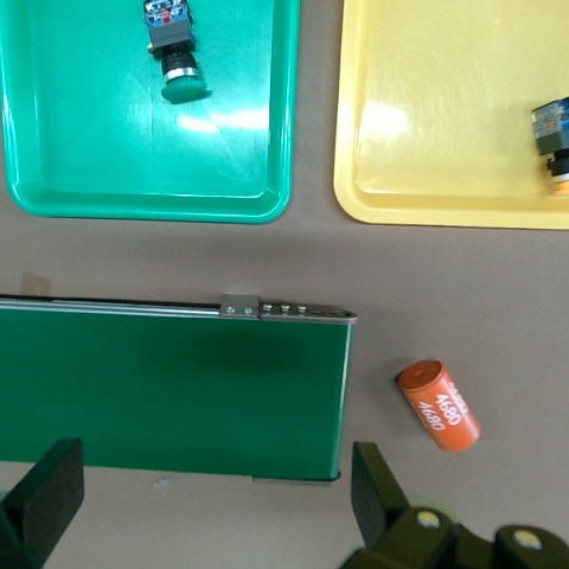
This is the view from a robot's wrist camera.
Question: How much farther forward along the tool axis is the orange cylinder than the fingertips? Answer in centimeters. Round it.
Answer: about 25 centimetres

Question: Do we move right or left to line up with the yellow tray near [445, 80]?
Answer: right

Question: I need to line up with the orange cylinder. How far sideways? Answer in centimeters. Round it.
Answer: right by 18 centimetres

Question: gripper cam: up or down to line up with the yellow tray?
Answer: up

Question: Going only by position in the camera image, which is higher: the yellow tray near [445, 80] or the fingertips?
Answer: the yellow tray near [445, 80]

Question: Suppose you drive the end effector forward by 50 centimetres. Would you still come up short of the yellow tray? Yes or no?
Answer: no

